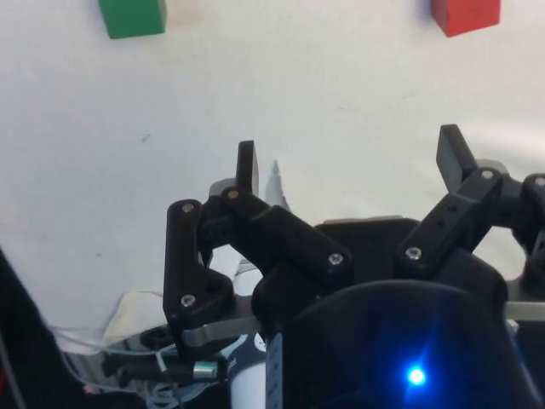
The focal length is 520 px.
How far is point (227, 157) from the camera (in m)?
0.619
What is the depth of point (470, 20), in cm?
47.3
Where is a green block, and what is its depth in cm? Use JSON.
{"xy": [132, 18], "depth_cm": 44.2}
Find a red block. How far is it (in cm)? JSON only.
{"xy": [464, 14], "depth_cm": 46.9}
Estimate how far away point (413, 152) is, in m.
0.640
